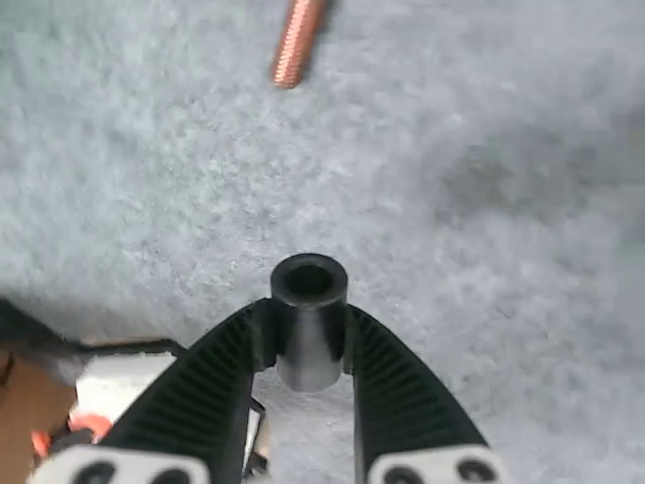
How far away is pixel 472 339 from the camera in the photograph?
0.691ft

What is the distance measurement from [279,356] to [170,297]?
0.379 ft

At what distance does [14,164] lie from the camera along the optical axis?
0.183 metres

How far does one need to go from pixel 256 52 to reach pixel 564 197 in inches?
4.57

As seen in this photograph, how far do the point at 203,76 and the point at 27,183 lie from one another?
0.315 ft

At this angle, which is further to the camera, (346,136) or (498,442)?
(498,442)

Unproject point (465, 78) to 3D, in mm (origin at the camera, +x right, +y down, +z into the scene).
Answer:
(41, -51, 141)

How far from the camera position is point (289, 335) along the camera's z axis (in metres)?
0.114

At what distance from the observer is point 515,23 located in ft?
0.424

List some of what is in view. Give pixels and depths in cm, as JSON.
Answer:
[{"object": "copper bolt", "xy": [297, 45], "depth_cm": 13.4}, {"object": "black sleeve", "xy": [307, 316], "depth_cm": 10.9}]

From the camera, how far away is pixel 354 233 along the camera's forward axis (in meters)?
0.183

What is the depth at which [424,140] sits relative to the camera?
0.509 ft

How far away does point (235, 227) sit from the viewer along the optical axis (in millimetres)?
189

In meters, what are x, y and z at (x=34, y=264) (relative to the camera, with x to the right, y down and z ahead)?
(-0.141, 0.011, 0.217)

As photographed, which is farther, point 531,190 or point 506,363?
point 506,363

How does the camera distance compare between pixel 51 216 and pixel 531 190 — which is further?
pixel 51 216

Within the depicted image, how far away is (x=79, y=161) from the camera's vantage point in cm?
17.9

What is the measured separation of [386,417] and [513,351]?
144mm
